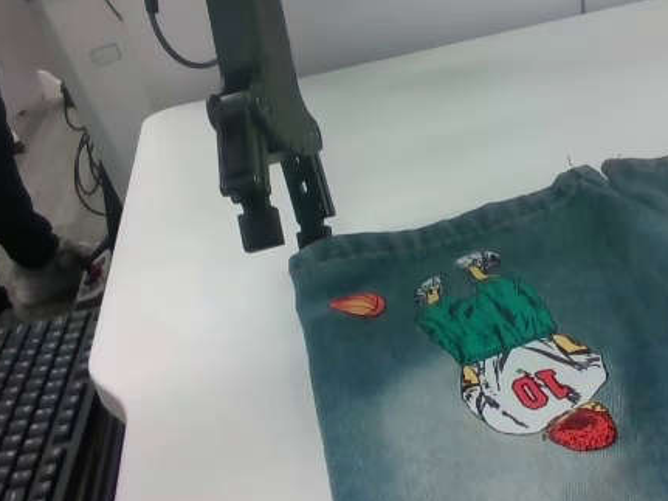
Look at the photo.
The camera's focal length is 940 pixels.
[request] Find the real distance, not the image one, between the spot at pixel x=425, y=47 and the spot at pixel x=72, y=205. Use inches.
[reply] 73.1 inches
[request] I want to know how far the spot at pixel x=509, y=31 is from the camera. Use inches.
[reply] 32.0 inches
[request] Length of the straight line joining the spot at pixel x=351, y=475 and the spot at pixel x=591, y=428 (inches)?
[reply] 3.7 inches
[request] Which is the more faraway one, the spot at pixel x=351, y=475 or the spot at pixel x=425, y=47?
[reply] the spot at pixel x=425, y=47
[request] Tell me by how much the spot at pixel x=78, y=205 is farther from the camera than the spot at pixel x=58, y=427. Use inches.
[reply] 68.9 inches
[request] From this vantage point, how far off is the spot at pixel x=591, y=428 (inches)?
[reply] 14.2 inches
